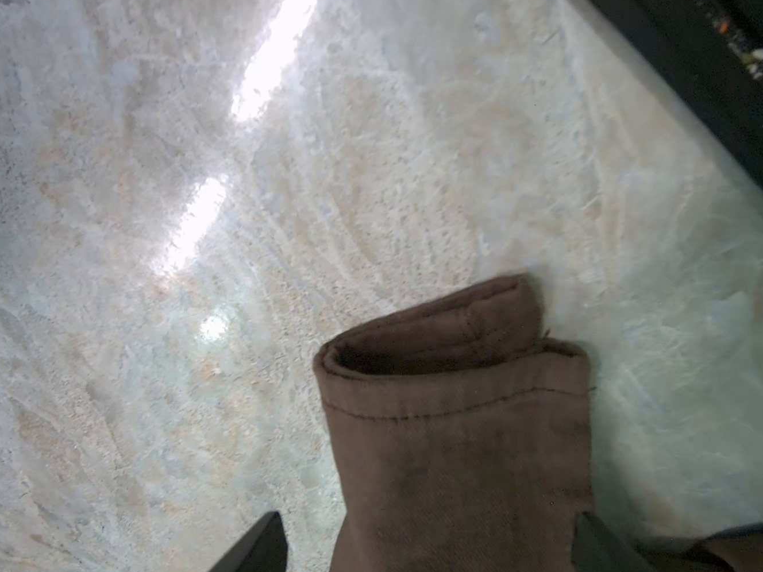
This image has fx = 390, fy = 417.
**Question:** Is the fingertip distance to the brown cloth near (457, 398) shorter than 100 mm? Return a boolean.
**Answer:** true

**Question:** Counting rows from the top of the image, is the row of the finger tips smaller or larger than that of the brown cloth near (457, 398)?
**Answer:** larger

